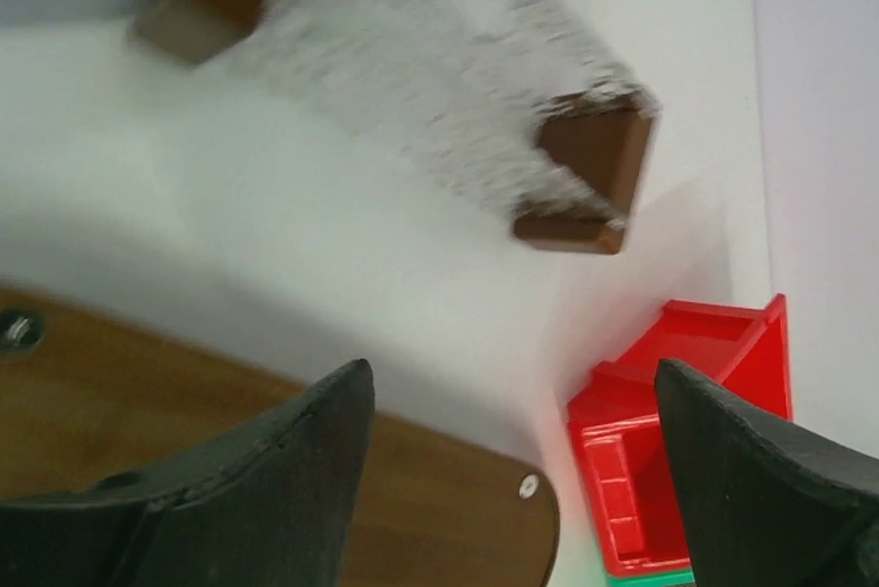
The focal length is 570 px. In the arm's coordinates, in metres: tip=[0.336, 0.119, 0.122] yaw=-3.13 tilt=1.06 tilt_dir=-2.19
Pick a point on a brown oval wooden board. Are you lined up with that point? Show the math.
Brown oval wooden board: at (114, 397)
Spot straight below the gripper: (319, 331)
Gap right in the image ≈ -0.073 m
Gap up in the image ≈ -0.008 m
Image right, in the arm's axes = (cos(yaw), sin(yaw)) = (cos(-3.13), sin(-3.13)) = (-1.000, -0.012)
Image up, in the arm's axes = (-sin(yaw), cos(yaw)) = (0.012, -1.000)
Move = gap right * image right + gap up * image up = -0.073 * (-1.000, -0.012) + (-0.008) * (0.012, -1.000) = (0.073, 0.009) m
Goal = tip + move = (0.336, 0.119) + (0.073, 0.009) = (0.409, 0.128) m
Length of the move = sqrt(0.073^2 + 0.009^2) = 0.074 m
Lined up (within 0.02 m)? 0.074 >= 0.02, so no
